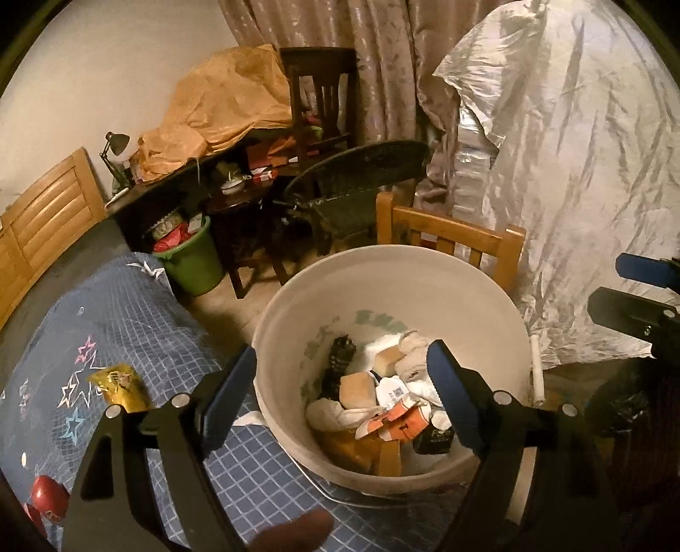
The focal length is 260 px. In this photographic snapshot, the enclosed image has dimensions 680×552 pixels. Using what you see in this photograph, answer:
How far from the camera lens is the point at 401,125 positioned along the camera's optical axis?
92.9cm

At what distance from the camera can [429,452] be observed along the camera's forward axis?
273 mm

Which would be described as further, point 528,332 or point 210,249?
point 210,249

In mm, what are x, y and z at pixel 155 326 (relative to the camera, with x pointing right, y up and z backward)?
(-278, -68, -310)

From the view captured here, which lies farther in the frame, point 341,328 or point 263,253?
point 263,253

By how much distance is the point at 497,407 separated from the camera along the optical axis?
0.209 ft

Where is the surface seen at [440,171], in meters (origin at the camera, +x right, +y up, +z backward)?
(0.401, 0.445, -0.949)

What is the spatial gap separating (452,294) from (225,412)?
0.27m

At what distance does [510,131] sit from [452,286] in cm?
28.4

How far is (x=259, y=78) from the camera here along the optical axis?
3.308ft

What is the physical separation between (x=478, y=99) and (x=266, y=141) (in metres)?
0.98

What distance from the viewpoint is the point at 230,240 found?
1.13 metres

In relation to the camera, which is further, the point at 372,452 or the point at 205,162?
the point at 205,162

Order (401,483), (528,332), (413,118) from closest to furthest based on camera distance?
(401,483), (528,332), (413,118)

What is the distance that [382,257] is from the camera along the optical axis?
0.31 metres

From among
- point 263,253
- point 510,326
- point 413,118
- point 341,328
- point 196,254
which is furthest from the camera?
point 263,253

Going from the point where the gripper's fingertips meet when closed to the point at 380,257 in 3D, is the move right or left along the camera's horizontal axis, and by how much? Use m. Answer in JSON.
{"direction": "right", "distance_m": 0.045}

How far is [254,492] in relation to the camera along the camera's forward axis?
0.14 metres

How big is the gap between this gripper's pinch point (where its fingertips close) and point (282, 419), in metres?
0.11

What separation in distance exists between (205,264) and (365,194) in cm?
79.6

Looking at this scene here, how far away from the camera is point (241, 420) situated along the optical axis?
193mm

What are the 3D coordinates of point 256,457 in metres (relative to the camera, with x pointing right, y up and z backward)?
(-0.068, -0.139, -0.163)

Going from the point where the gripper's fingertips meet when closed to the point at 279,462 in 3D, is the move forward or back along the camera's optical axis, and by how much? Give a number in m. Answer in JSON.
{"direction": "forward", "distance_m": 0.031}

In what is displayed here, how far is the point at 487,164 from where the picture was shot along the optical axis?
582 mm

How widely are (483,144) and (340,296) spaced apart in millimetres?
601

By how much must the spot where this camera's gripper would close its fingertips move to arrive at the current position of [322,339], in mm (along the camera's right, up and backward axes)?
(-27, -46, -219)

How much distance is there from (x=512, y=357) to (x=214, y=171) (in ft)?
4.51
